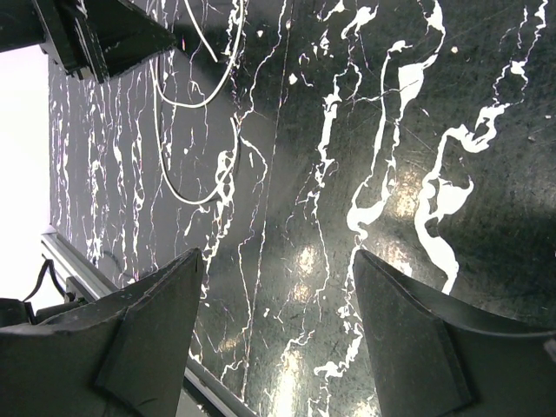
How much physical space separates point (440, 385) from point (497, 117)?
12.4 centimetres

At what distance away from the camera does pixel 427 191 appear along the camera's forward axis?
16.8 centimetres

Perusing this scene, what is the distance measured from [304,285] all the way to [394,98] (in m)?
0.127

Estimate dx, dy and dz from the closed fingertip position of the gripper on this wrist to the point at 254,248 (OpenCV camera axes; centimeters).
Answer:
(-1.9, 0.8, 10.9)

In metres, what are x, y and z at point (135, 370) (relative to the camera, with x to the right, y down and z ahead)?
(-0.034, 0.037, 0.079)

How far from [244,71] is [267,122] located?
0.046 metres

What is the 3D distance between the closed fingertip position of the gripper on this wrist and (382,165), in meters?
0.080

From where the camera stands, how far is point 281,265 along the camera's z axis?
240 millimetres

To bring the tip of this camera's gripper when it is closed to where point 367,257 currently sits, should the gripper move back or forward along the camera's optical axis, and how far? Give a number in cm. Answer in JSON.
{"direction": "back", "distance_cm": 2.1}

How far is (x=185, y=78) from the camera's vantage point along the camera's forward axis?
1.006 ft

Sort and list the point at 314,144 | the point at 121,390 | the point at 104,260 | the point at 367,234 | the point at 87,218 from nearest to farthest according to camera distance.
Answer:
the point at 121,390
the point at 367,234
the point at 314,144
the point at 104,260
the point at 87,218

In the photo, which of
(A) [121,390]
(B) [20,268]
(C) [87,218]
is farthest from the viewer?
(B) [20,268]

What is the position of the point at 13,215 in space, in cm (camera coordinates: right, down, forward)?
(-53.9, 0.7, 67.6)

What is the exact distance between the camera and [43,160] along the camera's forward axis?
0.667 m

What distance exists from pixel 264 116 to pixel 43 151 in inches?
24.46

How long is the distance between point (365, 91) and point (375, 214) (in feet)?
0.223

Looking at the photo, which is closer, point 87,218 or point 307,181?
point 307,181

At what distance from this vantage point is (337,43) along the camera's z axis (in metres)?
0.197

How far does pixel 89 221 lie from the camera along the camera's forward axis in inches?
19.91

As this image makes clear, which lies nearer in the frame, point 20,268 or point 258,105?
point 258,105

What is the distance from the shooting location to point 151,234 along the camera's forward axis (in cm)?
37.3

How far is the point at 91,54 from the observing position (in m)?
0.244

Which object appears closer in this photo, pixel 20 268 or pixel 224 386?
pixel 224 386

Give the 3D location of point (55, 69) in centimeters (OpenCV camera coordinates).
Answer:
(-38.9, -24.4, 57.7)

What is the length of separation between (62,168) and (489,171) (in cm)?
64.4

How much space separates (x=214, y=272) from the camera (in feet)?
0.973

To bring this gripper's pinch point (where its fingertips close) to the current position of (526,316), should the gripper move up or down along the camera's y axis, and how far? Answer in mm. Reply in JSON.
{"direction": "down", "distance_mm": 25}
